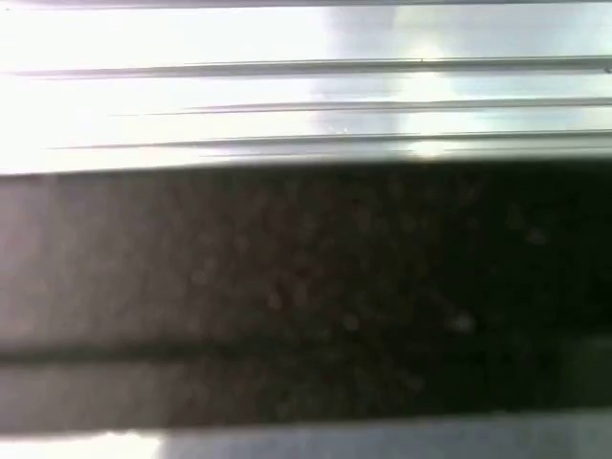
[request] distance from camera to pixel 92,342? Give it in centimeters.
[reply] About 16.8 cm.
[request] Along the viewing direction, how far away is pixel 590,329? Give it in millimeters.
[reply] About 167 mm.
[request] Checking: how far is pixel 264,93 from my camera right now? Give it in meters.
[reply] About 0.194 m.
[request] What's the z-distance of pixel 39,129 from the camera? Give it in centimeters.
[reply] About 19.1 cm.
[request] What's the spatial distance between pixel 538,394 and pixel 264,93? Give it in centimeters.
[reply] About 19.4 cm.
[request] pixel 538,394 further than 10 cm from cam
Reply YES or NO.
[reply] YES.
